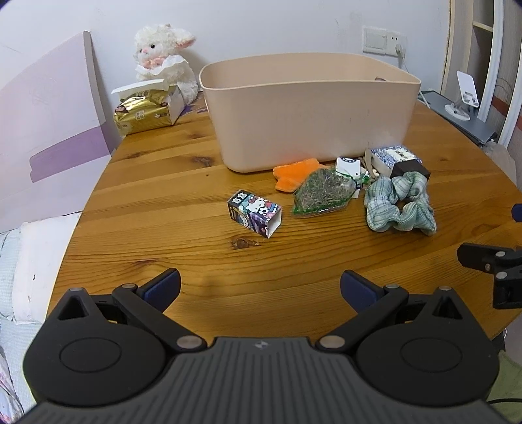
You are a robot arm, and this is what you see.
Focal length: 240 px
1. Which direction on screen, down or up, brings the plush lamb to the blue-white patterned box at (393,157)? Return JSON.
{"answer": "down"}
2. Moving the white card box at (347,165) horizontally to reach the Hello Kitty box at (254,214): right or left? Return JSON.
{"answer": "left"}
3. The gold tissue pack is where the beige plastic bin at (307,111) has to end up. Which way does it move, left or right? Return JSON.
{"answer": "left"}
4. In camera terms, the target is the plush lamb at (163,55): what left/right, up/down and forward/back move should the gold tissue pack at (147,111) make to get there? Report lengths in centimeters. Count right and down and forward as positive. Return JSON.
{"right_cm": 0.5, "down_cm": -15.4, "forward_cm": 2.0}
5. quick one: does the gold tissue pack move right or left to get to the blue-white patterned box at (393,157)? Return JSON.
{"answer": "right"}
6. Moving the white card box at (347,165) so it sits at the plush lamb: farther from the camera, or closer to the camera? Return JSON.
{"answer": "farther"}
7. Is the plush lamb closer to the camera or farther from it than the orange cloth at (294,174)? Return JSON.
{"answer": "farther"}
8. Horizontally in the photo, is the path from the plush lamb to the orange cloth at (294,174) to the right or to the left? Return JSON.
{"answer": "right"}
